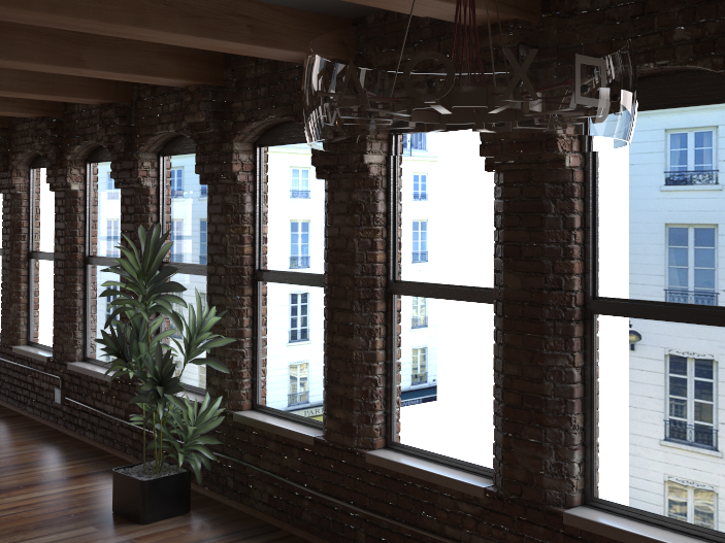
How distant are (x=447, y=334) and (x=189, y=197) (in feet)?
10.2

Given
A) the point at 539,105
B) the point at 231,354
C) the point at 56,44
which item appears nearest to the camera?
the point at 539,105

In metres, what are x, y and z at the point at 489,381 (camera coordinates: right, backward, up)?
(0.71, -5.21, -0.61)

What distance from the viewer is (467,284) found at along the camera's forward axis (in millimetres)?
5332

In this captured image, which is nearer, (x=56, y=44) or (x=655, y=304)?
(x=655, y=304)

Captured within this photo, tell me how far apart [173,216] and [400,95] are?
6.20 m

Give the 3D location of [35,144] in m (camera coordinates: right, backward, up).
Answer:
(-3.28, -9.03, 1.27)

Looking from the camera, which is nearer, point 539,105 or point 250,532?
point 539,105

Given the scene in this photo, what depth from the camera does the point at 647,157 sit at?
443 cm

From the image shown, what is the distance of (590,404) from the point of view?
470 cm

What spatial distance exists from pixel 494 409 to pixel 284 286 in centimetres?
213

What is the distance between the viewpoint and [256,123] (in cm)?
651

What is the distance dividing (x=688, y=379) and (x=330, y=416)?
96.1 inches

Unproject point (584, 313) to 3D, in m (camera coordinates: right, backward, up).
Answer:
(1.12, -4.70, -0.21)

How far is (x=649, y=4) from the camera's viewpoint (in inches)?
162

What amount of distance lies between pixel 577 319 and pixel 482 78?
9.91 feet

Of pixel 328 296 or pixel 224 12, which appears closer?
pixel 224 12

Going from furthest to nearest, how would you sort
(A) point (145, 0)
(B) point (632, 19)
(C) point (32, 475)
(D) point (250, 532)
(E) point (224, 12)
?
(C) point (32, 475) → (D) point (250, 532) → (E) point (224, 12) → (A) point (145, 0) → (B) point (632, 19)

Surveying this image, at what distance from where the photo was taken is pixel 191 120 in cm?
678

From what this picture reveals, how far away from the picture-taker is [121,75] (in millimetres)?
6278

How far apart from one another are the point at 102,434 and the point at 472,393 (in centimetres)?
446

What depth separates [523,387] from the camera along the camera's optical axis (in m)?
4.81

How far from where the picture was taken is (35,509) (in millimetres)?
6742
